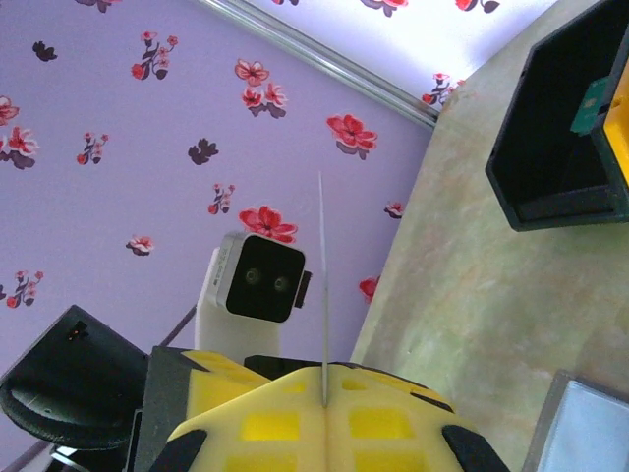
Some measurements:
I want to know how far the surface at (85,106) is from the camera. approx. 69.9 centimeters
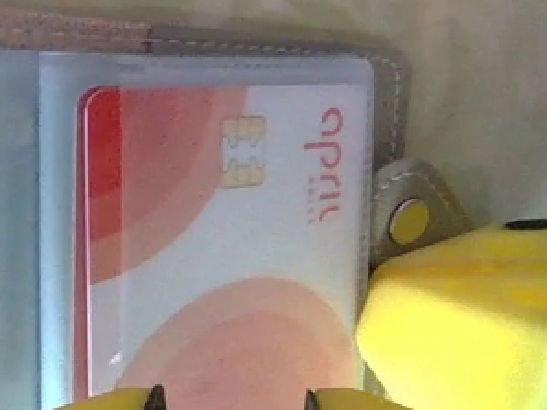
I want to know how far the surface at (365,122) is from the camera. approx. 13.2 centimeters
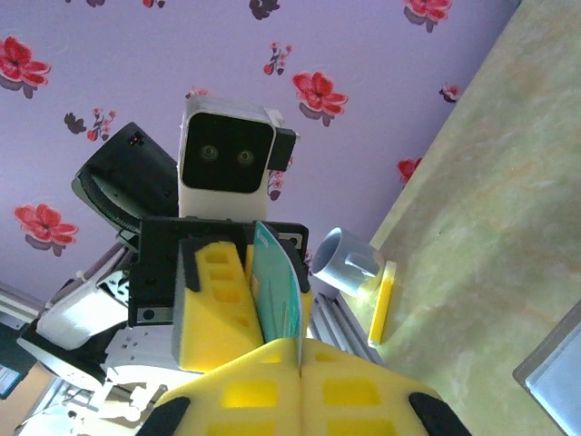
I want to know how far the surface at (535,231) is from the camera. approx. 34.5 centimeters
